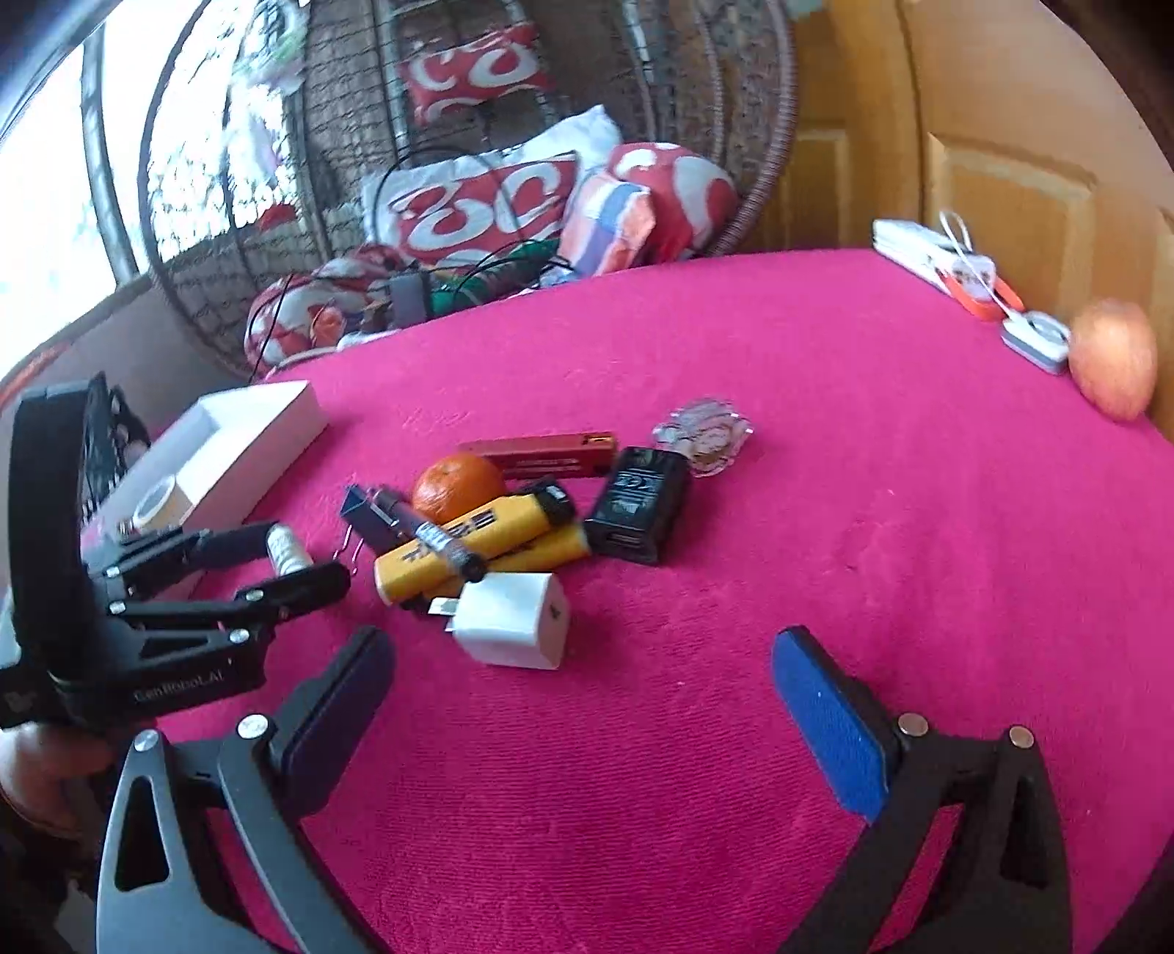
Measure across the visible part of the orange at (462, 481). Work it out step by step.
Actual size: about 3.9 cm
Opposite edges: (412, 506), (495, 466)
Size in the image = sqrt((495 - 412)^2 + (506 - 466)^2) = 92 px
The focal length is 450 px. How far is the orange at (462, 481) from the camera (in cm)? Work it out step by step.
Distance = focal length * actual size / size in the image = 450 * 3.9 / 92 = 19.1 cm
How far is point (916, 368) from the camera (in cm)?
21.8
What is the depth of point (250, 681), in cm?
10.6
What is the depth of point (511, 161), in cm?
78.0
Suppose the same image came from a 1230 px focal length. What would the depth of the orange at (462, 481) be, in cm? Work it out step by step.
Distance = focal length * actual size / size in the image = 1230 * 3.9 / 92 = 52.1 cm
